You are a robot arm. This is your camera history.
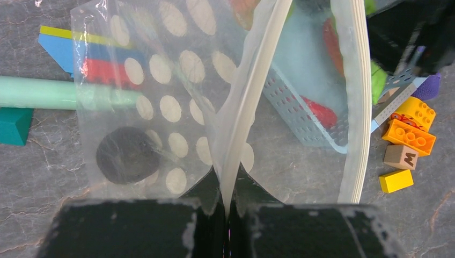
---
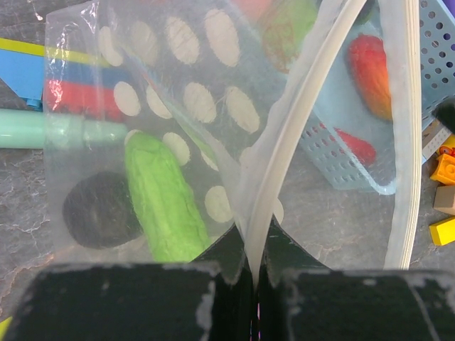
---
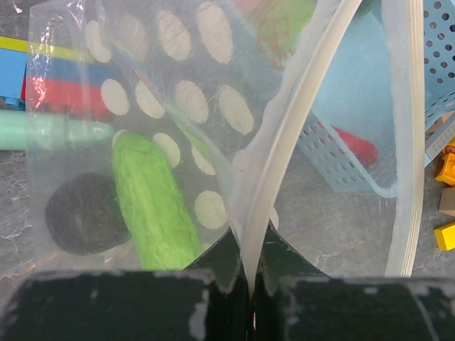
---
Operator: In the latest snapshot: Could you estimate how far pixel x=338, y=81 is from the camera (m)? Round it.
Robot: 0.35
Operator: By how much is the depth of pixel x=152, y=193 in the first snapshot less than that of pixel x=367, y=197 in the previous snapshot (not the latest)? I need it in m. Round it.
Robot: 0.07
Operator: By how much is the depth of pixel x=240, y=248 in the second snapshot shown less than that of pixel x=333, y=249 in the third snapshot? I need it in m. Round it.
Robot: 0.24
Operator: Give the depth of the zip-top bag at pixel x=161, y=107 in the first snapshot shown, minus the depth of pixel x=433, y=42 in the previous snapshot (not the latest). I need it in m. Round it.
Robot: -0.07
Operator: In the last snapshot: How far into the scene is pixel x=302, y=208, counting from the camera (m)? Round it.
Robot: 0.33
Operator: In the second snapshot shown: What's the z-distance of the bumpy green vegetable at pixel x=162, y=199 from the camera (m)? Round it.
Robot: 0.23
